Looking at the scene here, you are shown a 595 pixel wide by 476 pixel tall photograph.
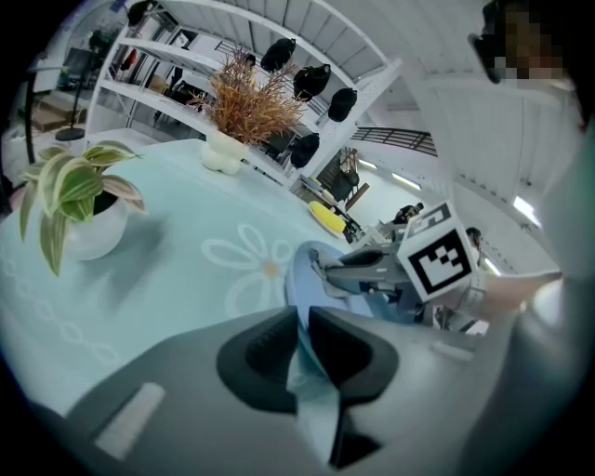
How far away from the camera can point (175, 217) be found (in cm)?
12.5

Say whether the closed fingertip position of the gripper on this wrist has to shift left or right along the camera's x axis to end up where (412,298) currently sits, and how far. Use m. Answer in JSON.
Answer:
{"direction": "right", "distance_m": 0.128}

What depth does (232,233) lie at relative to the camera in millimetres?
175

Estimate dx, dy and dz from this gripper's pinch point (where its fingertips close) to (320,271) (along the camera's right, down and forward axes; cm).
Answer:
(2.3, 0.2, 11.6)

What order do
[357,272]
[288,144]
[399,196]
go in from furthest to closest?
[399,196] > [288,144] > [357,272]

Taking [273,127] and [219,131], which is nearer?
[219,131]

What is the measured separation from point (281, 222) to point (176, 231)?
197 millimetres

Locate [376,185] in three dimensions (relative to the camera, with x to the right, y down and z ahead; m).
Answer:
(2.699, -1.888, 4.545)

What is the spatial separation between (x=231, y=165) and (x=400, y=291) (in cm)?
38.2

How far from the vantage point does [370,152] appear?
4.572m

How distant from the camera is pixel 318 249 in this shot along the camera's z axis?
229mm

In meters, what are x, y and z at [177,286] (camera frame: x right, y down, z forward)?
(-0.099, 0.039, 0.087)

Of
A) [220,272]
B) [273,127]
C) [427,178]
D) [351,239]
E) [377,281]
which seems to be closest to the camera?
[220,272]

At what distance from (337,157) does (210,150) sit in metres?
5.234

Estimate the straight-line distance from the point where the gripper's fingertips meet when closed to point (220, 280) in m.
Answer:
0.086

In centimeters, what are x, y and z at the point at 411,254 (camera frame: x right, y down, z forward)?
(9.9, 1.5, 10.7)

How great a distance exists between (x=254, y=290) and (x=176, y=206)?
0.138 metres

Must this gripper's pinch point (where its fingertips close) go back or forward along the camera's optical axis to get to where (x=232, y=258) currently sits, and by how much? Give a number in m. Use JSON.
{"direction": "forward", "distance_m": 0.037}

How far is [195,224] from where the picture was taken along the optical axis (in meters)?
0.141

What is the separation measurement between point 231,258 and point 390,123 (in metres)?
5.941

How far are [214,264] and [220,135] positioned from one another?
25.4 centimetres

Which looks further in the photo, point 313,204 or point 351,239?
point 351,239

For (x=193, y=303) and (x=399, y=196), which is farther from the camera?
(x=399, y=196)

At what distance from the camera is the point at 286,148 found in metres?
1.427

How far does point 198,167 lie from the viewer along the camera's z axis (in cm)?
22.7

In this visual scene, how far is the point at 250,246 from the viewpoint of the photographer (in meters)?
0.180

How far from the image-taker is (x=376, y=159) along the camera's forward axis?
4.598 meters
